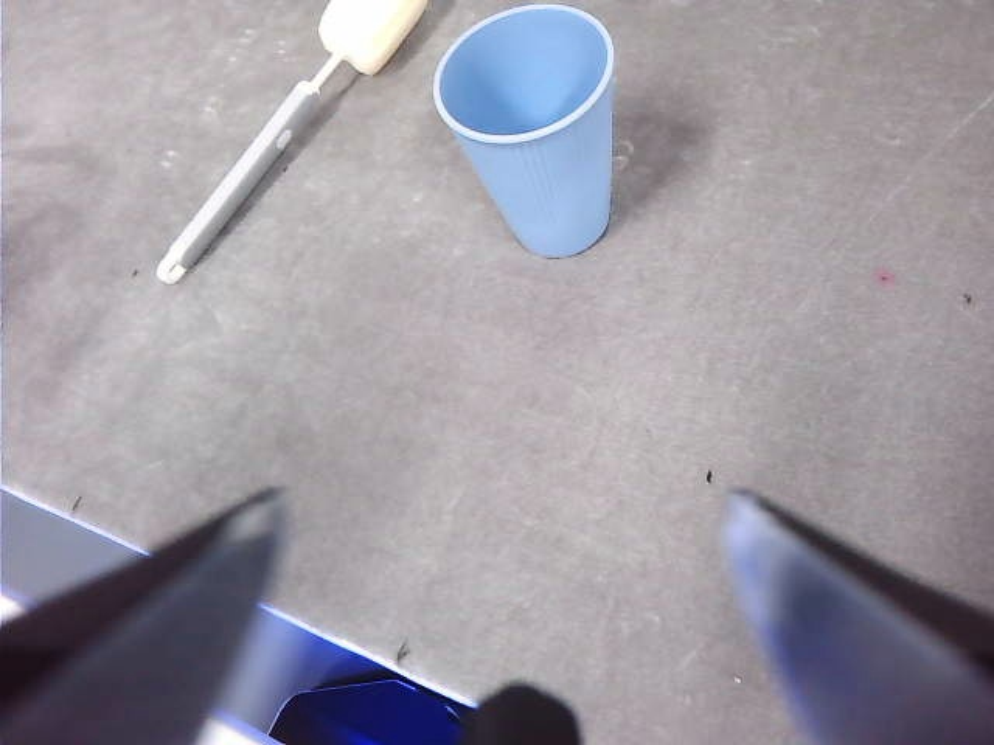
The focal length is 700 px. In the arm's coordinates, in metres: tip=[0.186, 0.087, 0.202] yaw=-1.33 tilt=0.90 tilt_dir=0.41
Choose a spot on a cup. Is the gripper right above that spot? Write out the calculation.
Cup: pixel (525, 81)
Going straight down, the gripper lands at: (598, 652)
Error right in the picture ≈ -0.016 m
Error up in the picture ≈ 0.263 m
Picture right, in the arm's axes = (cos(yaw), sin(yaw)) = (cos(-1.33), sin(-1.33)) = (0.238, -0.971)
Picture up, in the arm's axes = (-sin(yaw), cos(yaw)) = (0.971, 0.238)
Move = error right × picture right + error up × picture up = -0.016 × (0.238, -0.971) + 0.263 × (0.971, 0.238) = (0.252, 0.078) m
Goal = tip + move = (0.186, 0.087) + (0.252, 0.078) = (0.438, 0.165) m
Distance to move = √(0.252² + 0.078²) = 0.264 m
Lined up (within 0.02 m)? 0.264 ≥ 0.02, so no
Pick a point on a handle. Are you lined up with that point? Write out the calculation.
Handle: pixel (298, 107)
Going straight down, the gripper lands at: (598, 652)
Error right in the picture ≈ -0.185 m
Error up in the picture ≈ 0.350 m
Picture right, in the arm's axes = (cos(yaw), sin(yaw)) = (cos(-1.33), sin(-1.33)) = (0.238, -0.971)
Picture up, in the arm's axes = (-sin(yaw), cos(yaw)) = (0.971, 0.238)
Move = error right × picture right + error up × picture up = -0.185 × (0.238, -0.971) + 0.350 × (0.971, 0.238) = (0.296, 0.263) m
Goal = tip + move = (0.186, 0.087) + (0.296, 0.263) = (0.482, 0.350) m
Distance to move = √(0.296² + 0.263²) = 0.396 m
Lined up (within 0.02 m)? 0.396 ≥ 0.02, so no
